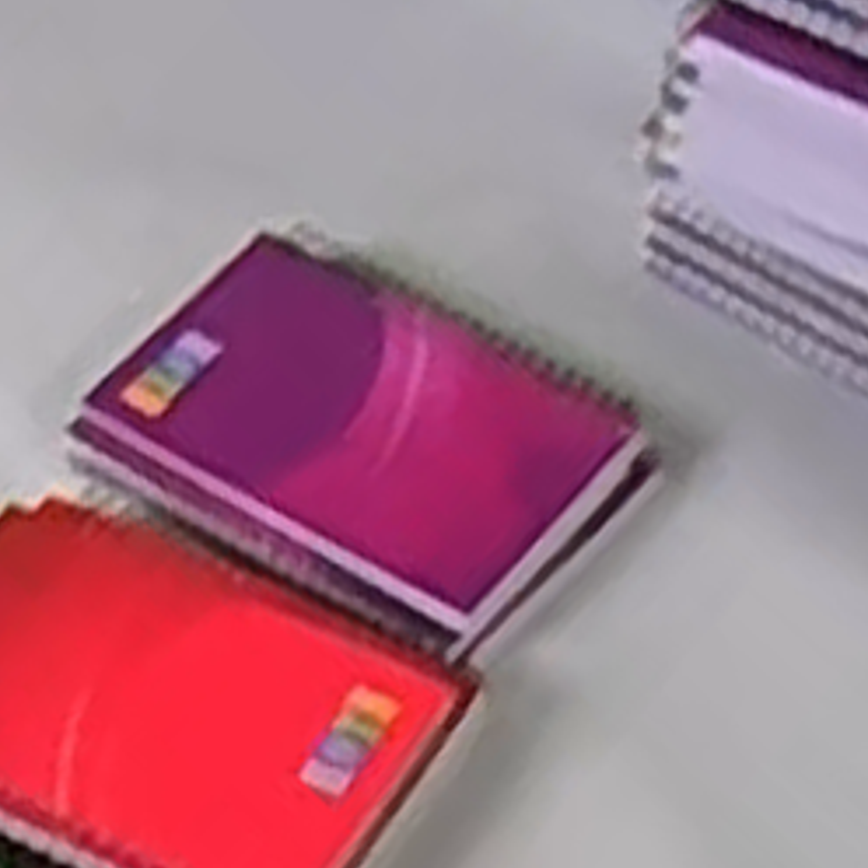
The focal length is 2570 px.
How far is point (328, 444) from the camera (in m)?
0.686
